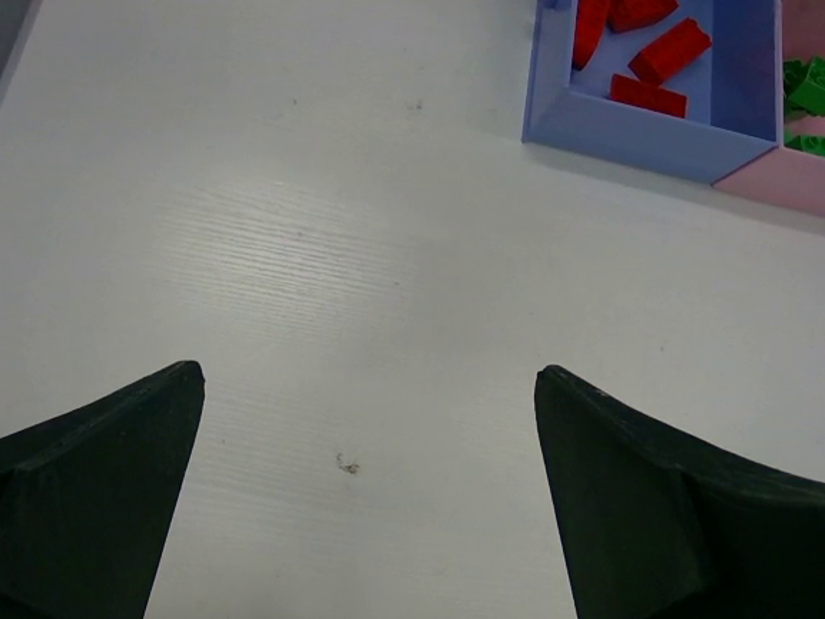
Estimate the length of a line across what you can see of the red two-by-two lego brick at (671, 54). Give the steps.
Real span ≈ 3.1 cm
Endpoints: (660, 38), (682, 69)
Span in pixels = √((682 − 660)² + (69 − 38)²) = 38 px
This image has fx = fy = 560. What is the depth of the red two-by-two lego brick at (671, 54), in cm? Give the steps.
Distance from the camera = focal length × real span ÷ span in pixels = 560 × 3.1 ÷ 38 = 45.7 cm
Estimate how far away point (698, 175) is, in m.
0.442
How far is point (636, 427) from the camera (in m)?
0.098
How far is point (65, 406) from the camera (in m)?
0.346
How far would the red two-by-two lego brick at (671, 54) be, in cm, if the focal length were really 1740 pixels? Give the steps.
Distance from the camera = focal length × real span ÷ span in pixels = 1740 × 3.1 ÷ 38 = 141.9 cm
